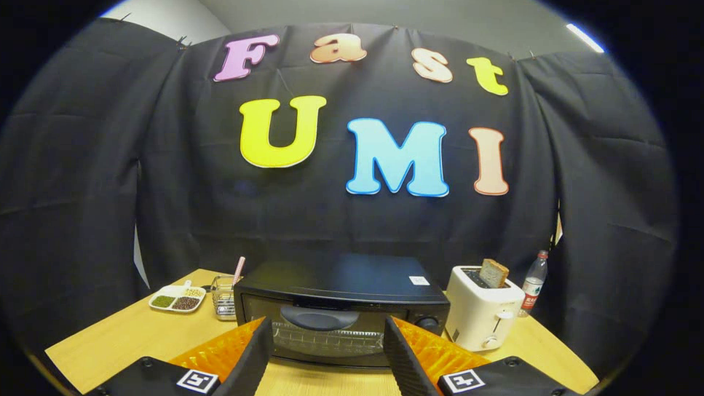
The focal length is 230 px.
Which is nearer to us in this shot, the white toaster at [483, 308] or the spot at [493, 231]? the white toaster at [483, 308]
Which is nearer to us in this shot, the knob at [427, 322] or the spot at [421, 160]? the knob at [427, 322]
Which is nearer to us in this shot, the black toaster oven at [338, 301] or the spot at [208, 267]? the black toaster oven at [338, 301]
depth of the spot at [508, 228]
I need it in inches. 30.6 in
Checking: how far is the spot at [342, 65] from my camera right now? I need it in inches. 32.7 in
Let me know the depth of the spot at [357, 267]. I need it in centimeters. 41.8 cm
